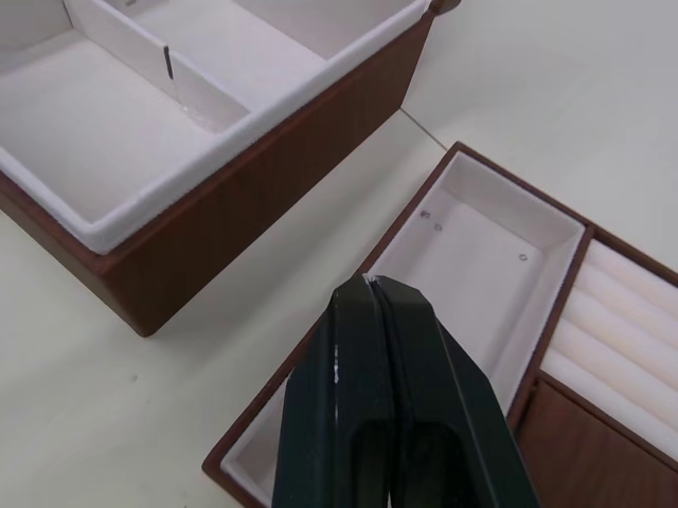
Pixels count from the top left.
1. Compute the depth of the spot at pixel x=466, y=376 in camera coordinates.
about 6.6 centimeters
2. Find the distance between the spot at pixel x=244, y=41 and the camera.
about 21.5 centimeters
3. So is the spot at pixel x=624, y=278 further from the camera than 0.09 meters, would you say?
yes
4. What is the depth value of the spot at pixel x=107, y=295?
about 12.0 centimeters
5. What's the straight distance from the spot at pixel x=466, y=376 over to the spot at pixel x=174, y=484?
about 10.2 centimeters
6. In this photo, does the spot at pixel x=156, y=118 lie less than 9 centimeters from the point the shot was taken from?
no
